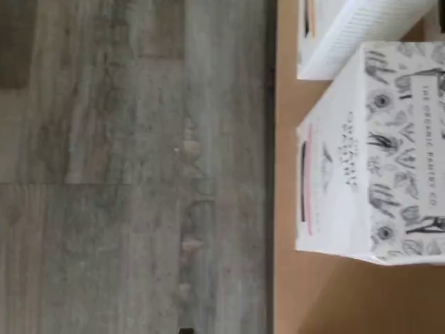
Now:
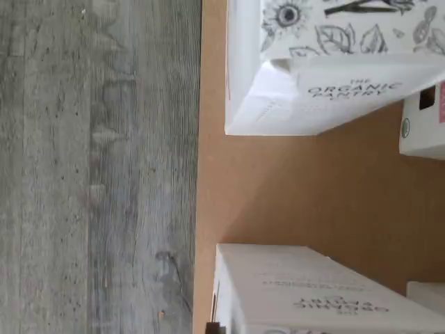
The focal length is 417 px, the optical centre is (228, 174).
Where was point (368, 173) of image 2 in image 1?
[406, 281]
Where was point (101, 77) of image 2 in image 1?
[188, 199]
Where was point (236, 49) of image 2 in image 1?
[327, 215]
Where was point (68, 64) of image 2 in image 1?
[164, 189]
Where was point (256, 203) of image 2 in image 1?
[321, 305]
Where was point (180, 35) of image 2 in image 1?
[248, 165]
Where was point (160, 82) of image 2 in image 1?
[234, 201]
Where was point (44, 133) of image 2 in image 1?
[145, 244]
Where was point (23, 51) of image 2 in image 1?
[131, 180]
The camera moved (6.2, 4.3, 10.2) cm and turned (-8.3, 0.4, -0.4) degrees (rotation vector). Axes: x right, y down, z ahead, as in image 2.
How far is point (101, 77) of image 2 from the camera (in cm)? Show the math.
In image 1: (188, 199)
Lens distortion: small
With the camera's turn undone = (188, 199) rotated by (8.3, -0.4, 0.4) degrees = (185, 138)
Shift in x = 185 - 101 = 84 px
Pixels from centre = 185 - 228 = -43 px
Depth = (focal length · move right - pixels from centre · move ahead) / shift = (417 · 6.2 - (-43) · 10.2) / 84 = (2585.4 - (-438.6)) / 84 = 3024 / 84 = 36.0 cm
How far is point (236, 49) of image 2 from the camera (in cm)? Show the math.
In image 1: (327, 215)
Lens distortion: small
With the camera's turn undone = (327, 215) rotated by (8.3, -0.4, 0.4) degrees = (323, 155)
Shift in y = 155 - 49 = 106 px
Pixels from centre = 155 - 174 = -19 px
Depth = (focal length · move down - pixels from centre · move ahead) / shift = (417 · 4.3 - (-19) · 10.2) / 106 = (1793.1 - (-193.8)) / 106 = 1986.9 / 106 = 18.7 cm
